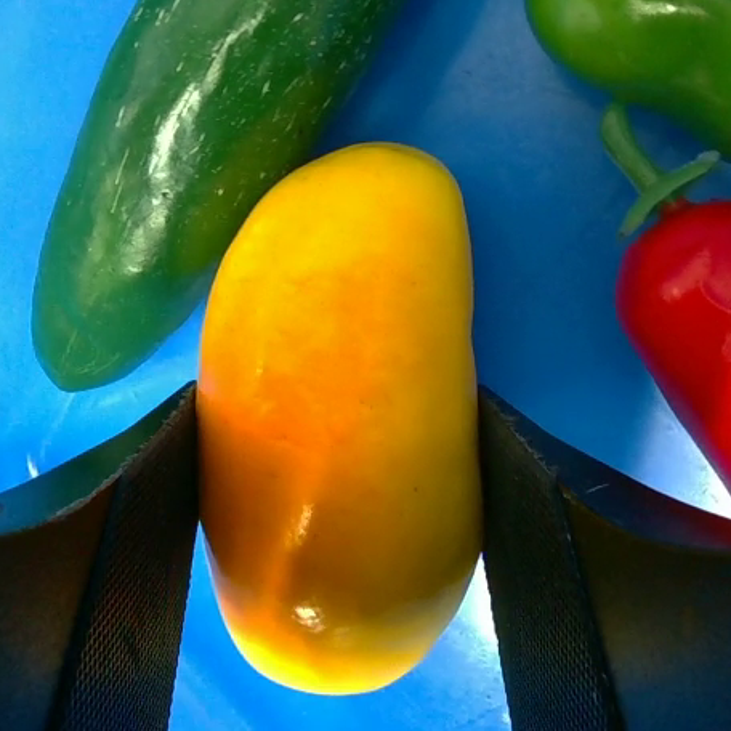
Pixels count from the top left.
(1) What is the longest dimension of the food near (342, 513) in cm?
Solution: Approximately 10.6 centimetres.
(2) the food near (342, 513) how wide
Measure in cm.
Solution: Approximately 5.4 centimetres.
(3) The red pepper near (730, 306) and the food near (342, 513): distance in cm?
Solution: Approximately 7.6 centimetres.
(4) Please tell me the depth of the food near (342, 513) as seen from the camera. Measure in cm.
Solution: Approximately 10.9 centimetres.
(5) Need depth of the red pepper from the camera. Measure in cm.
Solution: Approximately 10.6 centimetres.
